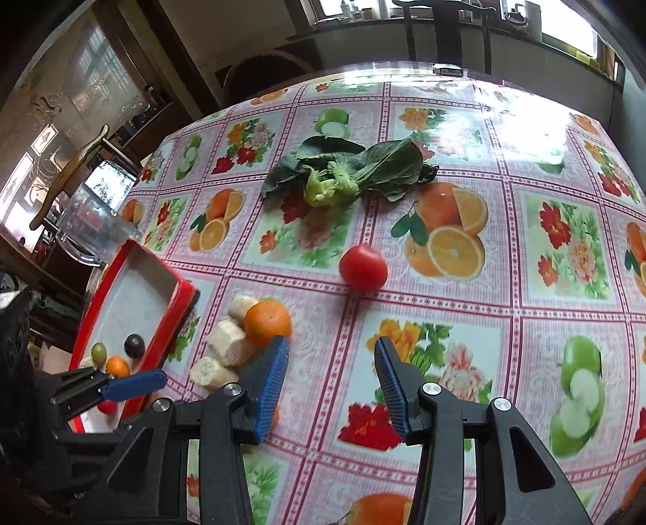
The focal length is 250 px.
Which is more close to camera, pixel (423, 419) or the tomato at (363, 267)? Of pixel (423, 419) and the tomato at (363, 267), the camera is closer to pixel (423, 419).
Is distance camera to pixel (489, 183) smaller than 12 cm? No
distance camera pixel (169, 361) From the lens, pixel (169, 361) is about 20.0 cm away.
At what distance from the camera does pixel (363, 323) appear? From the lens, pixel (363, 323) is about 17.2 cm away.
